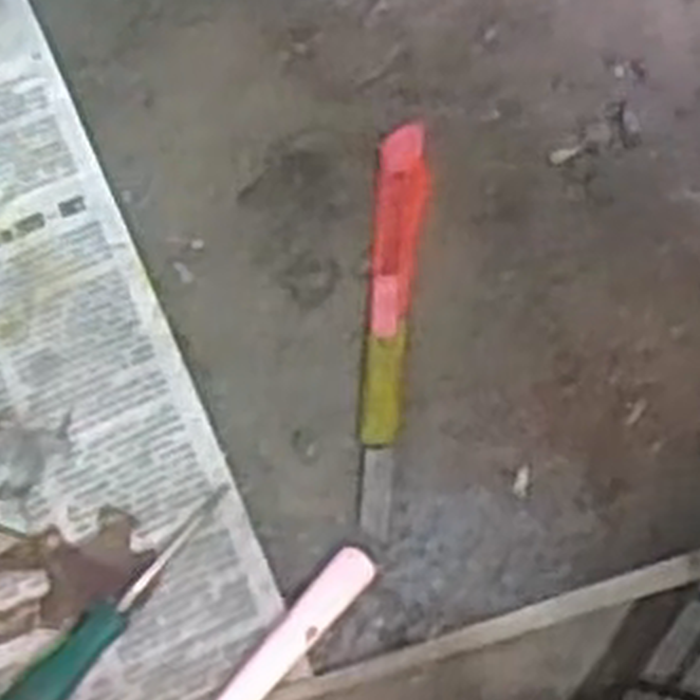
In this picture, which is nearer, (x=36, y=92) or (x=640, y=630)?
(x=640, y=630)

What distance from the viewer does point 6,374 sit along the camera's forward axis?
520 mm

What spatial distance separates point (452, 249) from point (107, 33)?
0.174 meters

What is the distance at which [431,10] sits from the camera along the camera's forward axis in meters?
0.579

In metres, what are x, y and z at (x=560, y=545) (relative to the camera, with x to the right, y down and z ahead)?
(0.074, 0.068, 0.496)

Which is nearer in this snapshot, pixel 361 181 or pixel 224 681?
pixel 224 681

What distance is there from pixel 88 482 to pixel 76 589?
0.121 feet

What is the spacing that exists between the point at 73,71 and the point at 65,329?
0.113 m

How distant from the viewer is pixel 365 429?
501 mm

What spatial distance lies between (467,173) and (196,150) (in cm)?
10.7

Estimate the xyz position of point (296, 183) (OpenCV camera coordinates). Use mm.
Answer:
(-20, -65, 547)

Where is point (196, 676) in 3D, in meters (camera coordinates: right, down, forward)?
(-0.049, 0.105, 0.478)

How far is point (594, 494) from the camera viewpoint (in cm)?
50.1

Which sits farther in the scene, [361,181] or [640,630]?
[361,181]

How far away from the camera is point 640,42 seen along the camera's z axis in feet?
1.873

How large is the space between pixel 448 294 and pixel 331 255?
0.047m

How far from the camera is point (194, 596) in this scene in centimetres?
48.7

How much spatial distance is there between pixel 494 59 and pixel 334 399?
0.159 metres

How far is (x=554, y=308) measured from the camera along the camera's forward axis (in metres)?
0.522

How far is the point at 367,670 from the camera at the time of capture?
0.478 metres

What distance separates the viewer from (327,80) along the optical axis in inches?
22.34
